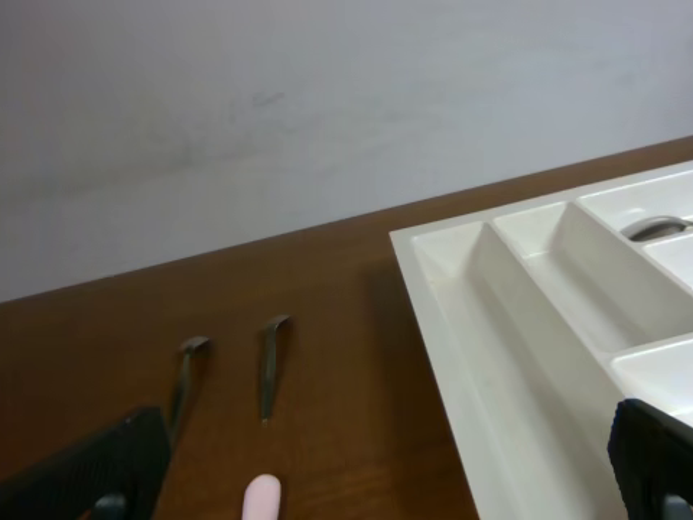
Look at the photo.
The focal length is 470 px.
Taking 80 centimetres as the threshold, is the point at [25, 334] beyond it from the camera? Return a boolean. false
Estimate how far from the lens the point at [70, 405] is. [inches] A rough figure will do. 16
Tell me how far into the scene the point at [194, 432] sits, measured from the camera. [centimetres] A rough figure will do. 35
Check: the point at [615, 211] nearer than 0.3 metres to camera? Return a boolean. false
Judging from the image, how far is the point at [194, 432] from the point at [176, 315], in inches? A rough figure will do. 7
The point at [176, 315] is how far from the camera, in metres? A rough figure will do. 0.51
